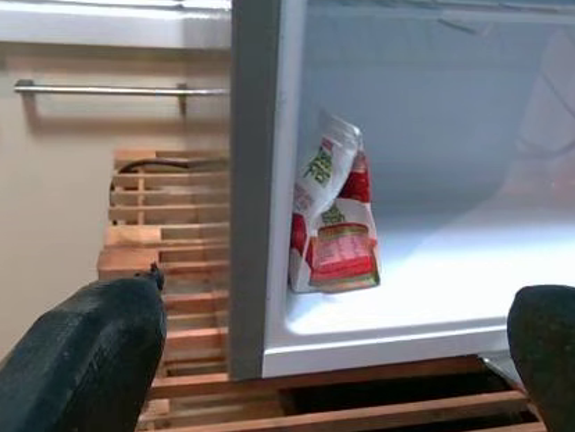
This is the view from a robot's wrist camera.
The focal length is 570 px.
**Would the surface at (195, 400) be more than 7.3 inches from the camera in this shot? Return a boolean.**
True

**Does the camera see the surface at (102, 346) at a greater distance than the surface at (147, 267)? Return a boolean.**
False

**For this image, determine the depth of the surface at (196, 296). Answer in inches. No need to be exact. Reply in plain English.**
17 inches.

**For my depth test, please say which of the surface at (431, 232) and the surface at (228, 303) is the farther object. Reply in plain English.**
My answer is the surface at (431, 232).

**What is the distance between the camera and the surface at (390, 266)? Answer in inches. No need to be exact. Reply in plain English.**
I'd say 17 inches.

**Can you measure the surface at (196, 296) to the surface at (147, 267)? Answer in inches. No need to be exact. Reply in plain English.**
It's about 2 inches.

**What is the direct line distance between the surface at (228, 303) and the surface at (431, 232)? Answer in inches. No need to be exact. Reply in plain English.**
My estimate is 9 inches.

